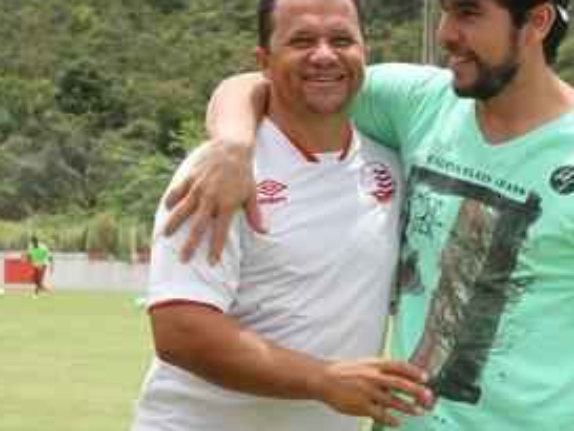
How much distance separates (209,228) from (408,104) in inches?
28.1

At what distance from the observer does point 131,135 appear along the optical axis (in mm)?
61509

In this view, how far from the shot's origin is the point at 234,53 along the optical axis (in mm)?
66165

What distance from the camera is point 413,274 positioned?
4.61 m

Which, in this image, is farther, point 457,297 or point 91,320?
point 91,320

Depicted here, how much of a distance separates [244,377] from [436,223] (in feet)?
1.88

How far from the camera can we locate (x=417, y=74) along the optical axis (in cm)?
486

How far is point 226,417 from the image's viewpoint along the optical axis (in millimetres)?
4522

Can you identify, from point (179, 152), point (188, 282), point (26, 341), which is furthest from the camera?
point (179, 152)

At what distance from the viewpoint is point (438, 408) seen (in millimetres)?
4492

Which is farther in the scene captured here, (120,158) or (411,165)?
(120,158)

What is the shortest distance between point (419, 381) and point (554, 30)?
2.87 feet

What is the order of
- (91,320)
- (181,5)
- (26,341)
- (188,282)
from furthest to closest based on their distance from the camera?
(181,5)
(91,320)
(26,341)
(188,282)

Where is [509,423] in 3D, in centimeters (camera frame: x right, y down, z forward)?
(47, 44, 445)

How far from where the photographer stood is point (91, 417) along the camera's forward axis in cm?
1433

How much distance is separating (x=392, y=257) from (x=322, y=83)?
418 mm

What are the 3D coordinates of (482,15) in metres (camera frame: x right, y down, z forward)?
(0.42, -0.43, 4.49)

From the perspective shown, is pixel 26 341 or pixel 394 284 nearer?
pixel 394 284

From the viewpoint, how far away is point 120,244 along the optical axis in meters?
42.0

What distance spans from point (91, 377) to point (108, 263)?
2215cm

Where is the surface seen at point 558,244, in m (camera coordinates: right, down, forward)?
(0.58, 0.06, 4.43)

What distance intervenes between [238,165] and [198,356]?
41 centimetres

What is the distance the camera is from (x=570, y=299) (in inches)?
176
